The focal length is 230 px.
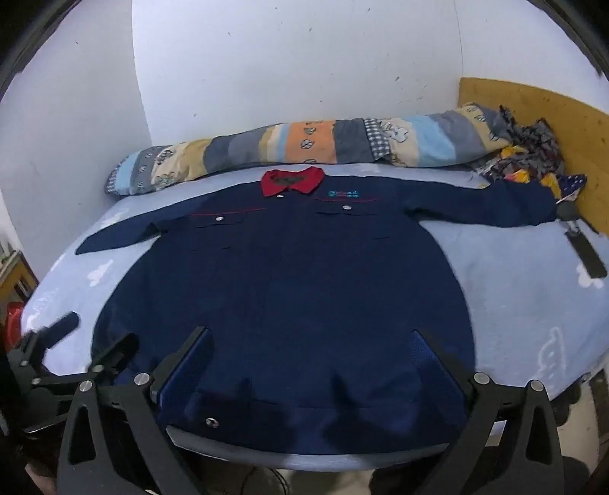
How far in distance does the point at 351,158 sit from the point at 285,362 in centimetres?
66.5

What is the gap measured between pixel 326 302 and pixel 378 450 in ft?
0.565

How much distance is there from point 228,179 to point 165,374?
0.775 m

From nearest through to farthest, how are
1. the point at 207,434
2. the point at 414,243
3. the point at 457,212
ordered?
the point at 207,434, the point at 414,243, the point at 457,212

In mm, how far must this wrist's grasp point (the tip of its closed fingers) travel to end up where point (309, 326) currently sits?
124

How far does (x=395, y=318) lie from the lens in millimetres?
241

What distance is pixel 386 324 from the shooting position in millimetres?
237

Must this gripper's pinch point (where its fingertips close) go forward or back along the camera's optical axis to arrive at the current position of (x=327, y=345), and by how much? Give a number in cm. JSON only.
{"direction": "forward", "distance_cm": 10.0}

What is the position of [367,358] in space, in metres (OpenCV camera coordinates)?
(0.059, 0.096, 0.213)

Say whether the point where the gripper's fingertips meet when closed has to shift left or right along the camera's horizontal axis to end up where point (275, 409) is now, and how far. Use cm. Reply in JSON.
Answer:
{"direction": "left", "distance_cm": 3.0}

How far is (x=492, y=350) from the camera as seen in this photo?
192 mm

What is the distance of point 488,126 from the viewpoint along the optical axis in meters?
0.500

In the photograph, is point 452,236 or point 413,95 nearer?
point 452,236

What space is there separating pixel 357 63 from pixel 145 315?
1.355 m

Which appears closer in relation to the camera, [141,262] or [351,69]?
[141,262]

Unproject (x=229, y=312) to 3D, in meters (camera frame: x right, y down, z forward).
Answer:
(-0.096, 0.062, 0.273)

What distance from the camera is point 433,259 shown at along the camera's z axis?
0.300 m

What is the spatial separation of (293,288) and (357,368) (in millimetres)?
128

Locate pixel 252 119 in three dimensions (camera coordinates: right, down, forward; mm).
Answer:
(-306, -780, 1102)

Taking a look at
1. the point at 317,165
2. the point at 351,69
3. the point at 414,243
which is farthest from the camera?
the point at 351,69

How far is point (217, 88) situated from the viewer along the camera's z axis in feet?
3.156

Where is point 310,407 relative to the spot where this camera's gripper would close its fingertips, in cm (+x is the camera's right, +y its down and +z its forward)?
(0.1, 9.5, 5.3)

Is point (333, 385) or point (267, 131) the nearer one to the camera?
point (333, 385)

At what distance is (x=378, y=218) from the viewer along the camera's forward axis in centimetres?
40.6

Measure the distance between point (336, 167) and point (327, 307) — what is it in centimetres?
56.2

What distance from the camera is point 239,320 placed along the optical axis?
0.263 meters

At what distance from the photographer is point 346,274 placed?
0.991 feet
